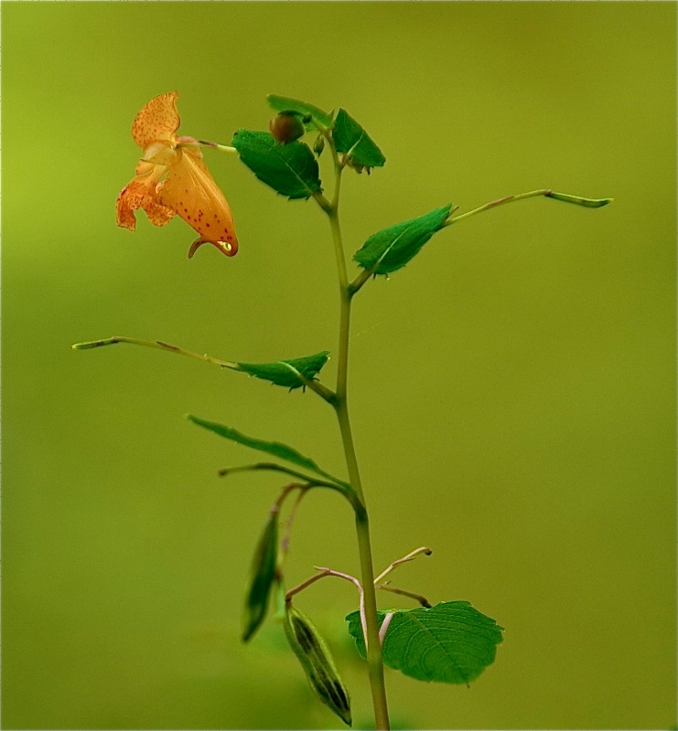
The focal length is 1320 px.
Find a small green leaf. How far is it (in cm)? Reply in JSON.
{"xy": [265, 447], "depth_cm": 17.4}
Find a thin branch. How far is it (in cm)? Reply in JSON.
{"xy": [403, 561], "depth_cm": 20.9}
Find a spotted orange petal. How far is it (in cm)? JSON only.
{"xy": [199, 201], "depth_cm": 22.2}
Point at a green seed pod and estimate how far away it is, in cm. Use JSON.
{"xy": [261, 577], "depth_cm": 16.7}
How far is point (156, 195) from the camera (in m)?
0.225
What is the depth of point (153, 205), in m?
0.227
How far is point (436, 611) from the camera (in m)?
0.209
